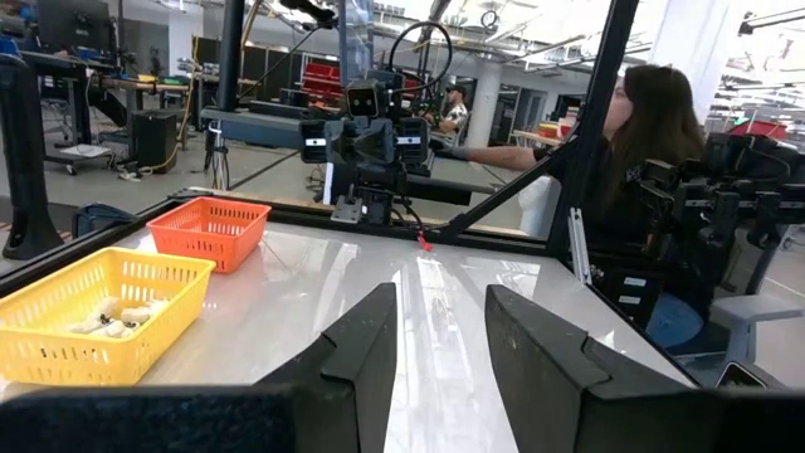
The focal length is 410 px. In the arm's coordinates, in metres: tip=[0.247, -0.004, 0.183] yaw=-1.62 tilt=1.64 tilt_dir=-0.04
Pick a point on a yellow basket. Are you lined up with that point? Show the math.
Yellow basket: pixel (52, 356)
Going straight down, the gripper lands: below the picture
Gap right in the picture ~ -0.242 m
Gap up in the picture ~ 0.151 m
Picture right, in the arm's axes = (cos(yaw), sin(yaw)) = (cos(-1.62), sin(-1.62)) = (-0.049, -0.999)
Picture up, in the arm's axes = (-sin(yaw), cos(yaw)) = (0.999, -0.049)
Move = gap right * picture right + gap up * picture up = -0.242 * (-0.049, -0.999) + 0.151 * (0.999, -0.049) = (0.163, 0.234) m
New position = tip + move = (0.247, -0.004) + (0.163, 0.234) = (0.410, 0.230) m
Distance to move = sqrt(0.163**2 + 0.234**2) = 0.285 m
Lined up (within 0.02 m)? 0.285 >= 0.02, so no
